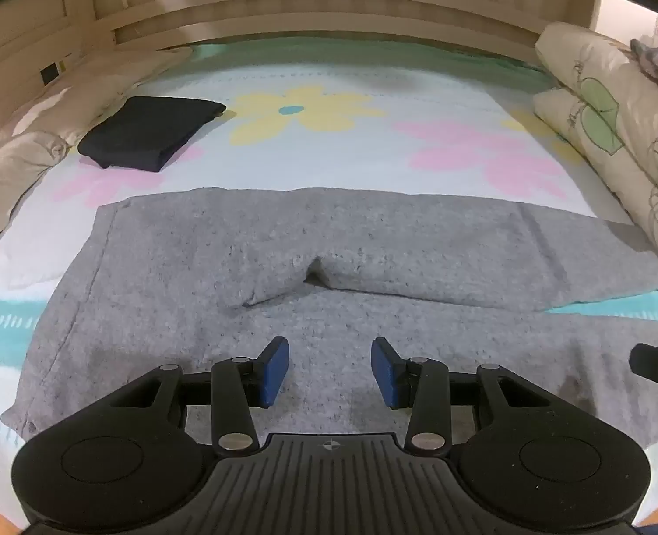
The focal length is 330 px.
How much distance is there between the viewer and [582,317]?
0.267 metres

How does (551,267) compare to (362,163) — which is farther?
(362,163)

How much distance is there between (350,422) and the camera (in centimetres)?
21.8

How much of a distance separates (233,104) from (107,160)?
11.31 inches

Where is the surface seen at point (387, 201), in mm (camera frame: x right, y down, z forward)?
(65, -73, 360)

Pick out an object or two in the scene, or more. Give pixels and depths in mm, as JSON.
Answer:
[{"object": "wooden headboard", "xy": [334, 17], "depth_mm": 878}, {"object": "floral sheet", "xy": [422, 123], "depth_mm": 557}, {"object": "bed", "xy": [378, 87], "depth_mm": 674}, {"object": "folded black garment", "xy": [150, 131], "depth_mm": 503}]

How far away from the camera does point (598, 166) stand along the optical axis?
45.6 cm

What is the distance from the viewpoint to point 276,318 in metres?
0.275

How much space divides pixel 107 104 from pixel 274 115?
20.51 inches

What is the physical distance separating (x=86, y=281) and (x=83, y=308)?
35 millimetres

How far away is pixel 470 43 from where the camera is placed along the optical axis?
89.4 centimetres

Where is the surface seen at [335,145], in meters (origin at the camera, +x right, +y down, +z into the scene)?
(0.010, -0.190, 0.492)

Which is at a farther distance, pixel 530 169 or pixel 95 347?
pixel 530 169

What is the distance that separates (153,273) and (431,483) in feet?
1.031

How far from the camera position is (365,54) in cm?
85.8

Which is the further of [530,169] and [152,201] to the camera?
[530,169]

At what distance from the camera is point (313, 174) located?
44.0 centimetres

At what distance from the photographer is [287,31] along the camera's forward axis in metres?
0.945
